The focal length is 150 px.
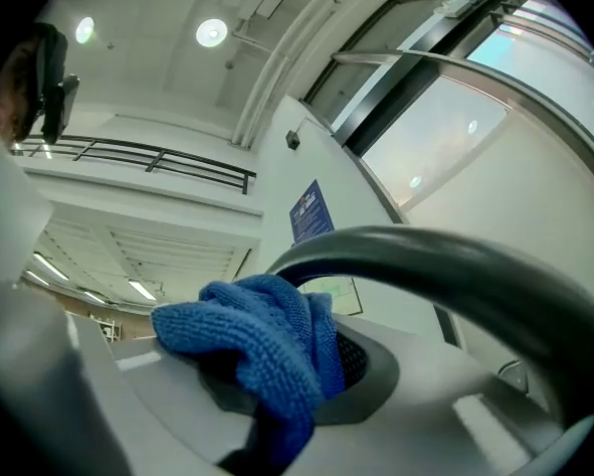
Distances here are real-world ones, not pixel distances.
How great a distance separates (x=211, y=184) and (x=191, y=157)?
0.59 m

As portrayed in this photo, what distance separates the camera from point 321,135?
894mm

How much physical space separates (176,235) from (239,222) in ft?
2.02

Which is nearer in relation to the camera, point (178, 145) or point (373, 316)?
point (373, 316)

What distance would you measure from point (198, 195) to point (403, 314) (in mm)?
1609

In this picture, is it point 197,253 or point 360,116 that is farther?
point 197,253

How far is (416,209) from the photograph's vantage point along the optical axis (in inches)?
23.71

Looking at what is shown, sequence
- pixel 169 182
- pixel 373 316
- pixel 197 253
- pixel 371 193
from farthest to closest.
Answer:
pixel 197 253 → pixel 169 182 → pixel 371 193 → pixel 373 316

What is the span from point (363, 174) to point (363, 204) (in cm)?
35.7

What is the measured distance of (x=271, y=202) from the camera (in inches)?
52.63

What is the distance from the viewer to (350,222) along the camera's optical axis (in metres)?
0.54

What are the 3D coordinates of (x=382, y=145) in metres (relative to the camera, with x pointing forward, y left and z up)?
(0.817, -0.553, 0.612)

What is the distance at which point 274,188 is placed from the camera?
133.3cm

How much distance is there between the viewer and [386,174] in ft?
2.56

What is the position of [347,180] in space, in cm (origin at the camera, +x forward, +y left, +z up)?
(58.8, -20.7, 24.0)

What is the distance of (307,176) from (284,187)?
300 millimetres

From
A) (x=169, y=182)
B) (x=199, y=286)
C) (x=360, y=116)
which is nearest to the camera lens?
(x=360, y=116)

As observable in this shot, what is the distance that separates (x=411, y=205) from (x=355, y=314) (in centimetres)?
58.8

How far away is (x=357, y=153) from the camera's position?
0.96m

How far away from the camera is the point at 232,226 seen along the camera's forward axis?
4.490 ft

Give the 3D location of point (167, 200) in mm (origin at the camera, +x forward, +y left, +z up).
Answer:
(1118, 1165, 333)

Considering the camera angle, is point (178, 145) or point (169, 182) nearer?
point (169, 182)

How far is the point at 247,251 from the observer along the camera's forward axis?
5.747 feet
